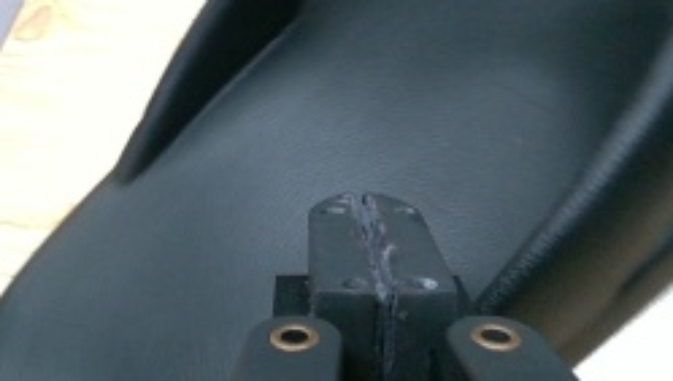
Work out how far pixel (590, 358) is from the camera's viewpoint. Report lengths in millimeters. 111 millimeters
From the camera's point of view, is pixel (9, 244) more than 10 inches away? no
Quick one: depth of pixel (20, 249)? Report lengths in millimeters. 161 millimeters
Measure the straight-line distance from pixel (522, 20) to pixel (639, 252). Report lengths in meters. 0.067 meters
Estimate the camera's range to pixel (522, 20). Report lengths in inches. 5.6 inches
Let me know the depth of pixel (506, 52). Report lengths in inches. 5.5 inches
